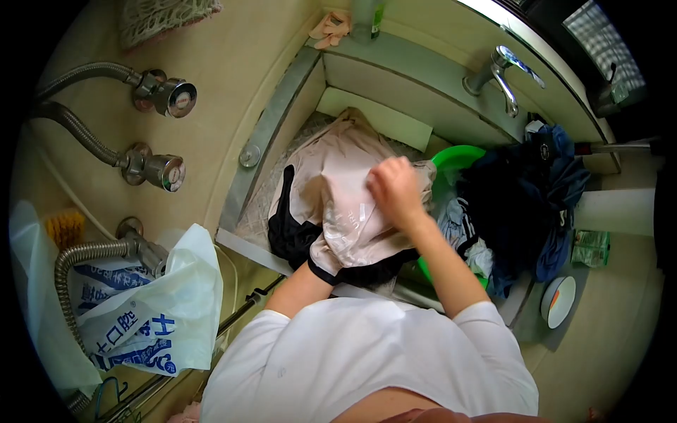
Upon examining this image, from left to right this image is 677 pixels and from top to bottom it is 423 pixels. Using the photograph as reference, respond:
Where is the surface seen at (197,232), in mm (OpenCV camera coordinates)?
(-149, 14, 190)

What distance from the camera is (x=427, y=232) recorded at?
34.0 centimetres

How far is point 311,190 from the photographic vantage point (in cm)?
41.4

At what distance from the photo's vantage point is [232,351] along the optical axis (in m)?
0.201

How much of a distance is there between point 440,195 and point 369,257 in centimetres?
33.1

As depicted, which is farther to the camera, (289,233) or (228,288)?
(228,288)

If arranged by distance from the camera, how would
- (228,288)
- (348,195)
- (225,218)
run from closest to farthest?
(348,195) < (225,218) < (228,288)

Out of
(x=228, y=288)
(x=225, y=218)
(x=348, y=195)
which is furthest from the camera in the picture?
(x=228, y=288)

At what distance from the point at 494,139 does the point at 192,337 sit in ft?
2.572

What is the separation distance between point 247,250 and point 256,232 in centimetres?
4.0

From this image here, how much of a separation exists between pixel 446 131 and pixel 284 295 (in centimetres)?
60.7

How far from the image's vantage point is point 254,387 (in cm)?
15.0

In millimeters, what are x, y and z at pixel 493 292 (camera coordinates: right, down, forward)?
(422, 204, 467)

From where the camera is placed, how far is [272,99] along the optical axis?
0.387m

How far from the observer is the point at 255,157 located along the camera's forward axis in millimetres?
393

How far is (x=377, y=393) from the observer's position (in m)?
0.150

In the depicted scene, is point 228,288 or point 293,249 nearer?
point 293,249

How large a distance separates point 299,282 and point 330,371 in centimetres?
17.9

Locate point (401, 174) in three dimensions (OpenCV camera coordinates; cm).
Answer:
(9.8, -7.2, 34.2)

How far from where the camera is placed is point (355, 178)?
1.211 ft

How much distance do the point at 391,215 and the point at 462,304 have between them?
19.9cm

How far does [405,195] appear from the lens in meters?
0.331
